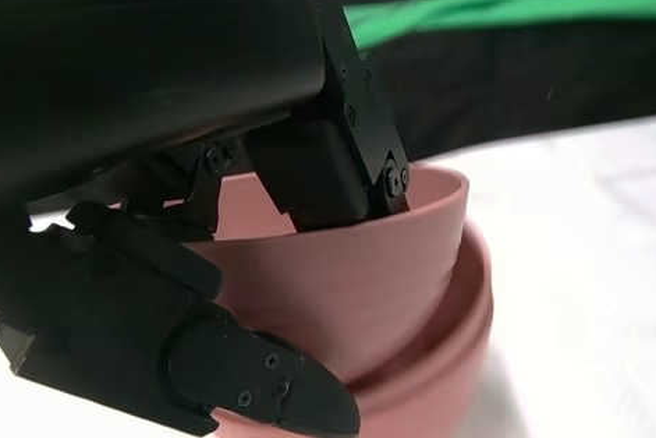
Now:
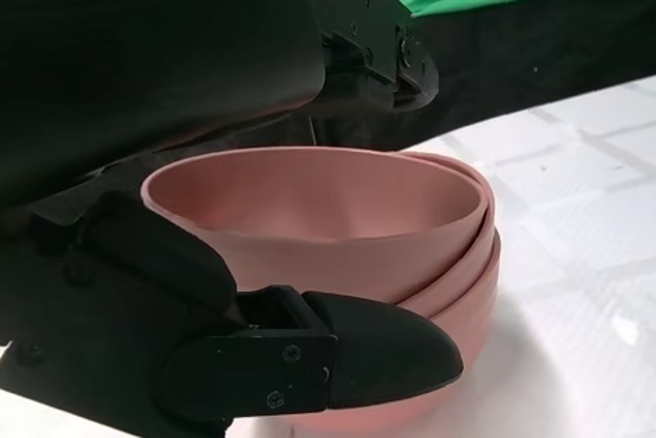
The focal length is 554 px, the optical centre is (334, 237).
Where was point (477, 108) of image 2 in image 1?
[485, 126]
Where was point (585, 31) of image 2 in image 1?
[603, 60]
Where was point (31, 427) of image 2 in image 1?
out of view
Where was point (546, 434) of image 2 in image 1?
out of view
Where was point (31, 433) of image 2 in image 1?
out of view
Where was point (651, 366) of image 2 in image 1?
out of view
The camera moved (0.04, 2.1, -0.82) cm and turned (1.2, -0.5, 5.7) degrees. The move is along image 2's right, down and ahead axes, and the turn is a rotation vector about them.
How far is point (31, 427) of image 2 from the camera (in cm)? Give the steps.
In image 1: out of view, so can't triangulate
Depth ≈ 27.0 cm
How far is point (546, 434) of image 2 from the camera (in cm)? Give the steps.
In image 1: out of view, so can't triangulate
Depth ≈ 19.0 cm
